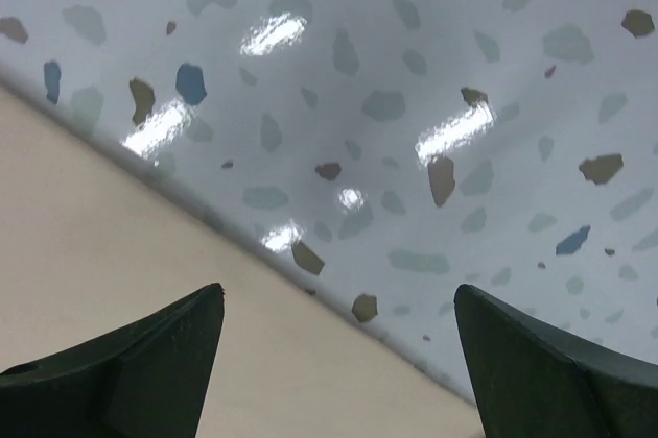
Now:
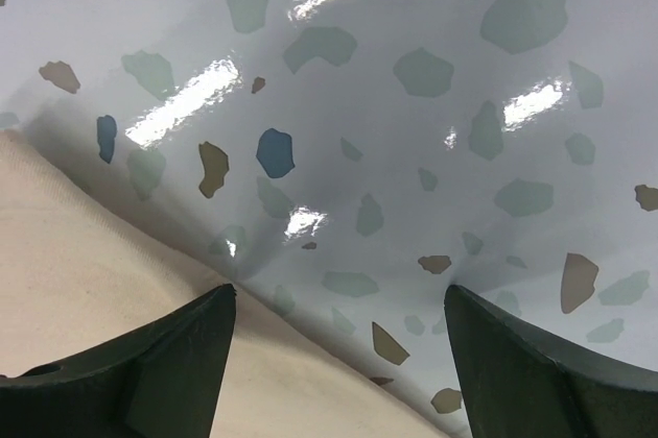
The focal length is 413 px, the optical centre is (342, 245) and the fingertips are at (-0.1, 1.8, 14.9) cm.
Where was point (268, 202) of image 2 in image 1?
[189, 127]
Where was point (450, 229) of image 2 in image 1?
[335, 139]
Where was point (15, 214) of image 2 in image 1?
out of view
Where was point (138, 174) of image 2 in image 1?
[80, 111]
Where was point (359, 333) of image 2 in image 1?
[280, 245]
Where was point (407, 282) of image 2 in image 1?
[310, 190]
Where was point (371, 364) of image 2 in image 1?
[294, 276]
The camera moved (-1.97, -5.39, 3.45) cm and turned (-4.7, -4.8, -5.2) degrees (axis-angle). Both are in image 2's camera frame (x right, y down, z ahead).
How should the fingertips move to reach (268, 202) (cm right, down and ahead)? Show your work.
Same point in image 1: (189, 127)
Lens distortion: small
With the camera's turn undone = (189, 127) rotated by (4.7, 4.8, 5.2) degrees = (236, 81)
Disparity in y = 81 - 202 = -121 px
Pixels from centre = 81 - 245 = -164 px
Depth = (focal length * move down - pixels from centre * move ahead) / disparity = (413 * (-5.39) - (-164) * 3.45) / (-121) = (-2226.07 - (-565.8)) / (-121) = -1660.27 / (-121) = 13.7 cm
Right of the camera = (x - centre x) * depth / focal length = (268 - 342) * 13.7 / 413 = -2.5 cm
Down from the camera = (y - centre y) * depth / focal length = (202 - 245) * 13.7 / 413 = -1.4 cm
Offset = (right, down, depth) - fingertips = (-2.5, -1.4, 13.7) - (-0.1, 1.8, 14.9) = (-2.4, -3.2, -1.2) cm
Between the fingers? no
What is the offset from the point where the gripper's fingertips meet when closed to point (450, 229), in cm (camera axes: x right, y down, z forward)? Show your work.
Same point in image 1: (335, 139)
Lens distortion: small
With the camera's turn undone = (335, 139) rotated by (4.7, 4.8, 5.2) degrees = (381, 103)
Disparity in y = 103 - 229 = -126 px
Pixels from centre = 103 - 245 = -142 px
Depth = (focal length * move down - pixels from centre * move ahead) / disparity = (413 * (-5.39) - (-142) * 3.45) / (-126) = (-2226.07 - (-489.9)) / (-126) = -1736.17 / (-126) = 13.8 cm
Right of the camera = (x - centre x) * depth / focal length = (450 - 342) * 13.8 / 413 = 3.6 cm
Down from the camera = (y - centre y) * depth / focal length = (229 - 245) * 13.8 / 413 = -0.5 cm
Offset = (right, down, depth) - fingertips = (3.6, -0.5, 13.8) - (-0.1, 1.8, 14.9) = (3.7, -2.3, -1.1) cm
Between the fingers? no
